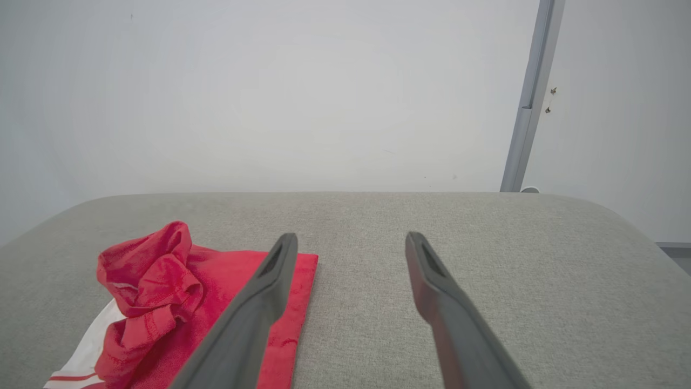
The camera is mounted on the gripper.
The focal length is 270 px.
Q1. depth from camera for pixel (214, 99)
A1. Approximately 60 centimetres.

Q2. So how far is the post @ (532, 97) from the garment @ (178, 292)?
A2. Approximately 63 centimetres.

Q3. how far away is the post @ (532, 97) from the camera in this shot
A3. Approximately 50 centimetres.

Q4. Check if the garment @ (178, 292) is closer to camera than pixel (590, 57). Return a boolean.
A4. True

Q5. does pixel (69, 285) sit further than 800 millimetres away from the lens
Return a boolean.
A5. False

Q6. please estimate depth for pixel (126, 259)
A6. Approximately 23 centimetres.

